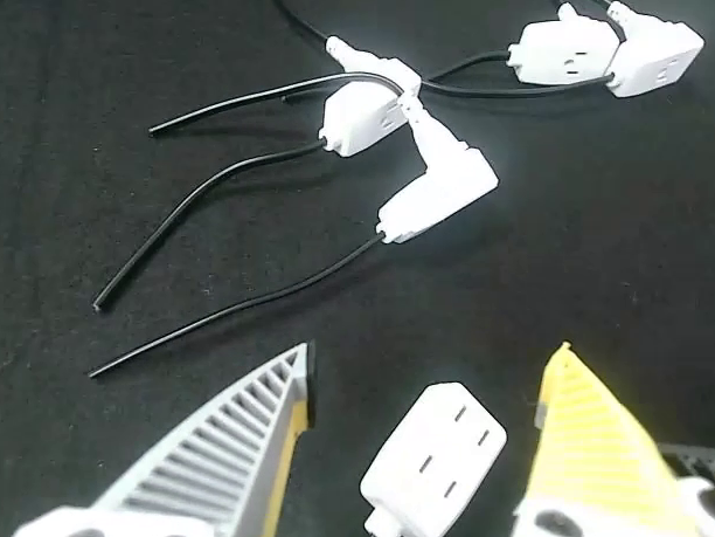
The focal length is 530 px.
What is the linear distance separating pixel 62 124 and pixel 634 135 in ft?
0.96

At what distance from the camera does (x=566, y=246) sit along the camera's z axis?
0.26 metres

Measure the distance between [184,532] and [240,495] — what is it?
1.2 centimetres

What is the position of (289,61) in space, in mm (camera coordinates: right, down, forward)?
(-36, -110, 283)

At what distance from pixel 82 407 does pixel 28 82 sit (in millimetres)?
164

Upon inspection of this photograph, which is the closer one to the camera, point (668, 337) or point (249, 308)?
point (249, 308)

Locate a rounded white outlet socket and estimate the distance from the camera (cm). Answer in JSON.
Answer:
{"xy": [435, 461], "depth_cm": 17.9}

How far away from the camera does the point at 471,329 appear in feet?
0.75

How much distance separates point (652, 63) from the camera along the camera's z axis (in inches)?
11.58

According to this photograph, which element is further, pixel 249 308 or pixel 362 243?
pixel 362 243

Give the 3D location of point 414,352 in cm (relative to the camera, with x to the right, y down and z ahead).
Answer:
(2.4, 3.5, 22.2)

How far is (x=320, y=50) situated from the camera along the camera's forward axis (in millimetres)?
290

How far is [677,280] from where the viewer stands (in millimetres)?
255

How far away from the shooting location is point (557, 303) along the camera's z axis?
241 mm

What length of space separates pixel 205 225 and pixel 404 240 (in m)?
0.09

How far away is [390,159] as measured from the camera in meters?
0.26

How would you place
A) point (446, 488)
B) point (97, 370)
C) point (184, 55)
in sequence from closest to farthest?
1. point (446, 488)
2. point (97, 370)
3. point (184, 55)

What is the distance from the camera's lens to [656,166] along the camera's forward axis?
11.24 inches
